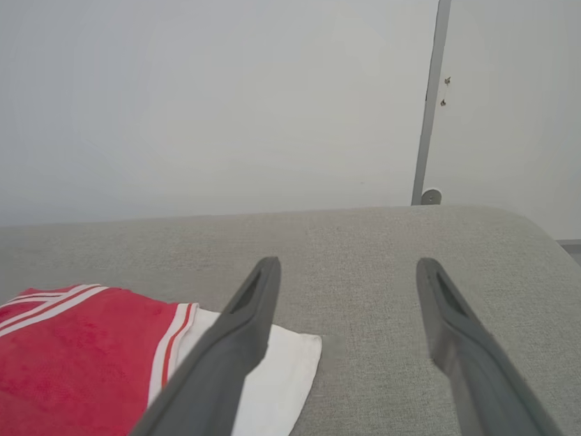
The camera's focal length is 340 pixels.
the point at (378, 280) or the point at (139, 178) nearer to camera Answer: the point at (378, 280)
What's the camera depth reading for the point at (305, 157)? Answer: 59.2 cm
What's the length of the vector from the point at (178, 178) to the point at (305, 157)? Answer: 22.0 cm
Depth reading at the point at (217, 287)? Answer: 35.0 cm
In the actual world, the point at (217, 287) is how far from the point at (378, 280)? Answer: 15.7 cm
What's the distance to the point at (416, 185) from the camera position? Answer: 62.5 cm
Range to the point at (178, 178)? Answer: 62.6 cm
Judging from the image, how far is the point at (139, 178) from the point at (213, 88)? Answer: 20.9 cm
